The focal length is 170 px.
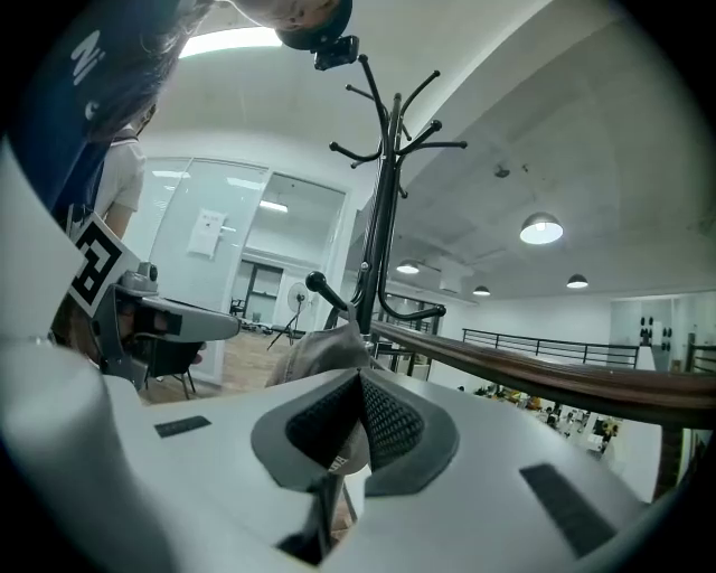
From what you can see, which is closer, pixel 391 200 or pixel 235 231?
pixel 391 200

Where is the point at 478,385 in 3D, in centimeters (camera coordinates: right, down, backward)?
(380.9, 318.0, -427.1)

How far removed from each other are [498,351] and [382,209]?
42.5cm

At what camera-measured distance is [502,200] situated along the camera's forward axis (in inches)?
91.67

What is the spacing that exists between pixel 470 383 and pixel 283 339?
18.838ft

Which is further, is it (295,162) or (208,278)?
(295,162)

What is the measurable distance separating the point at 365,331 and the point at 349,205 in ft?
6.005

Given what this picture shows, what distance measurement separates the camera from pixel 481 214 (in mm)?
2828

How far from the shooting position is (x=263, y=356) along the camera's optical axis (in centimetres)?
236.1

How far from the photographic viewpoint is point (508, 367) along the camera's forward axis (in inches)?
10.86

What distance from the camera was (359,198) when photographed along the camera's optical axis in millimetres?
1851

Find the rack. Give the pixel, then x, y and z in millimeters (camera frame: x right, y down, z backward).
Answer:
(386, 202), at (53, -160, -301)

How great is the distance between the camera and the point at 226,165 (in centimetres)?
141.3

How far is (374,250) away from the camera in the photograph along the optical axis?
284 millimetres

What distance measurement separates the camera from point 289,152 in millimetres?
1640

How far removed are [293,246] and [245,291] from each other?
6.059 ft

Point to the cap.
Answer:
(319, 353)

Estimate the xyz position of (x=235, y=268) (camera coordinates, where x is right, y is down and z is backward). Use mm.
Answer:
(-1198, -173, -1434)

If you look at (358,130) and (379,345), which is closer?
(358,130)
